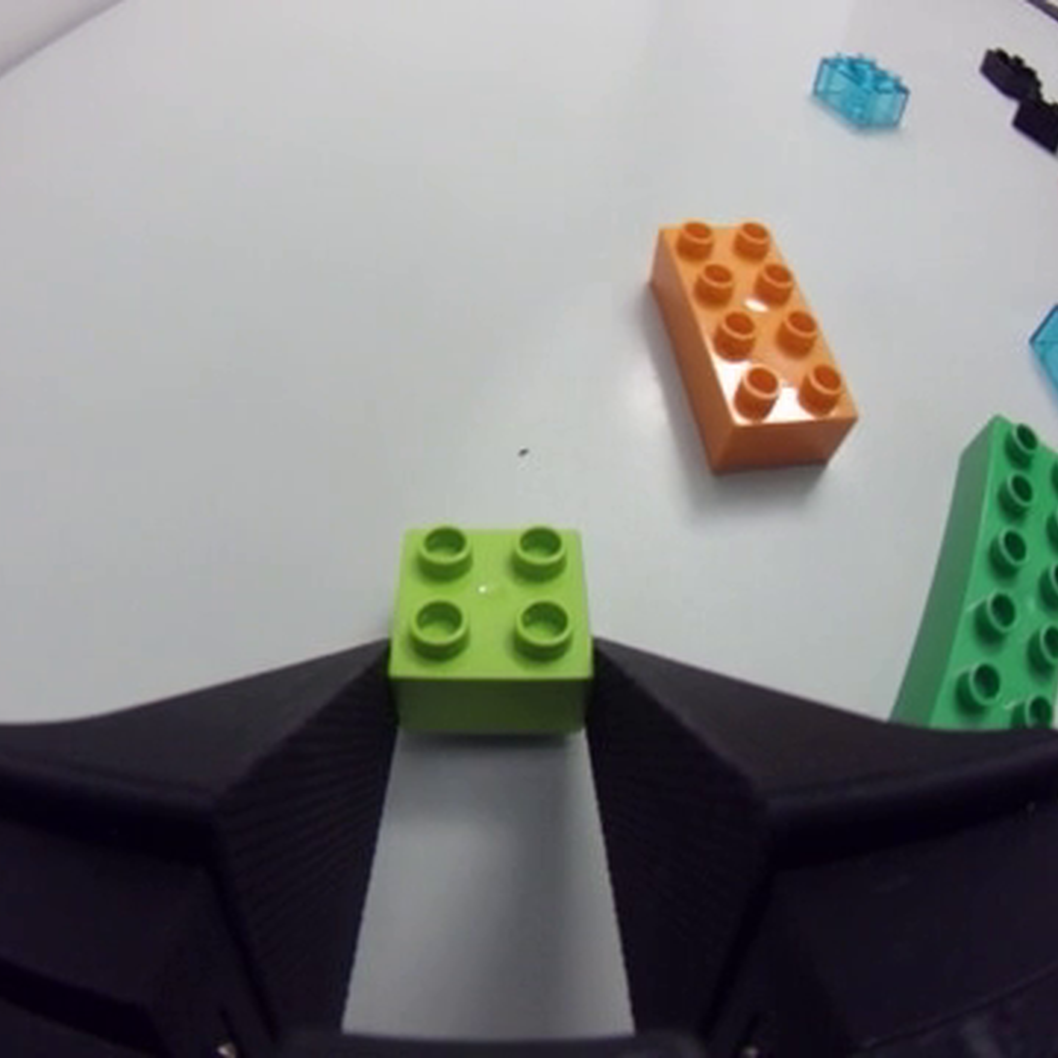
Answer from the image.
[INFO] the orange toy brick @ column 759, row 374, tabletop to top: 2.3 cm.
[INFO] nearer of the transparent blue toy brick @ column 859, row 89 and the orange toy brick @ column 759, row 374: The orange toy brick.
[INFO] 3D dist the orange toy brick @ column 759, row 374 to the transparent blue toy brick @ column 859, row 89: 19.2 cm.
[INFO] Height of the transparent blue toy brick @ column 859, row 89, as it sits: 2.0 cm.
